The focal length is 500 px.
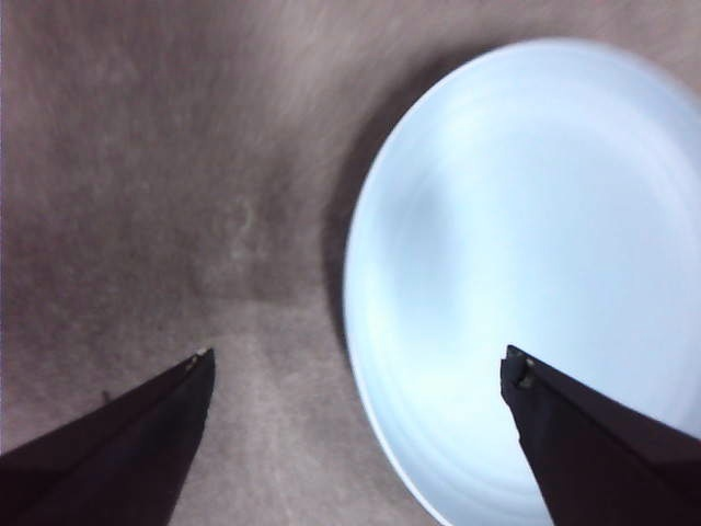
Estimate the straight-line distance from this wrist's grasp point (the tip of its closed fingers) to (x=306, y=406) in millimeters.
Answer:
55

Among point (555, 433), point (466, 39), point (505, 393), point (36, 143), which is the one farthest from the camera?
point (466, 39)

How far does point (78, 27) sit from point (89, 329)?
10.1 cm

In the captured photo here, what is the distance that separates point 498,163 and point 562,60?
0.153ft

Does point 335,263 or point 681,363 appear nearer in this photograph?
point 335,263

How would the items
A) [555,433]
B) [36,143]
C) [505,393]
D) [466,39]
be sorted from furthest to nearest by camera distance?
[466,39]
[36,143]
[505,393]
[555,433]

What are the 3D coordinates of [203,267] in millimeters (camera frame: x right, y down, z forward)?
(-54, 1, 173)

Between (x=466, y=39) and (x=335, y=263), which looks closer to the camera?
(x=335, y=263)

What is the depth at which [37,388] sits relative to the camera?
0.508 ft

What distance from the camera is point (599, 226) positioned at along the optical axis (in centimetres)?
21.8

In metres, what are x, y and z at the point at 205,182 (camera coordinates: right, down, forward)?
(-0.054, -0.029, 0.175)

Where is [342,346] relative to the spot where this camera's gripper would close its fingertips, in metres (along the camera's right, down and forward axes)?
(-0.006, 0.004, 0.052)

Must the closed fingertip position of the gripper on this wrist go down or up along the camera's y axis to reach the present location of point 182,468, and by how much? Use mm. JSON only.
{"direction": "down", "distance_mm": 19}

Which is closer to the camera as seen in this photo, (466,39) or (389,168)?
(389,168)

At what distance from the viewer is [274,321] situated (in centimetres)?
17.8

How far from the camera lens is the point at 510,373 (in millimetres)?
129

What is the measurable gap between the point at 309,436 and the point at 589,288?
0.436ft

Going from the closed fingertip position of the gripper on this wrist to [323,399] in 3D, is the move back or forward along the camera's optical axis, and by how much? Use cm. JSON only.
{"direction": "forward", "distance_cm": 4.8}

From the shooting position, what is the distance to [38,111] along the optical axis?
0.16m

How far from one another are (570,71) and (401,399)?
0.15m

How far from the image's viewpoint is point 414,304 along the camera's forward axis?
0.624 feet

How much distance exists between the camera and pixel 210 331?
0.563 ft

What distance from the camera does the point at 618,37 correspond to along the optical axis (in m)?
0.24

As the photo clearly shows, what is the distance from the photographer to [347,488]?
181 millimetres

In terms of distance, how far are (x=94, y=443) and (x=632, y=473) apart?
0.09 metres

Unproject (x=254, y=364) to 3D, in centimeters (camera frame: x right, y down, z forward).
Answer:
(-3.7, 3.5, 17.5)

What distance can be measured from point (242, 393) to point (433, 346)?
0.07 metres
